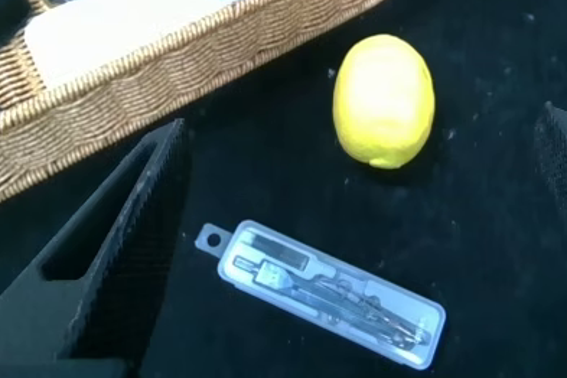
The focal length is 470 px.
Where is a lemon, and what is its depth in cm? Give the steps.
Location: (384, 87)
Opposite edges: (383, 35), (383, 168)
Size in pixels = 168 - 35 = 133 px
Actual size ≈ 7.8 cm
Depth = focal length * actual size / size in pixels = 470 * 7.8 / 133 = 27.6 cm
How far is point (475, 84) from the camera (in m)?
0.327
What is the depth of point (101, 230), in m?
0.086
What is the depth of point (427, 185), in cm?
29.6
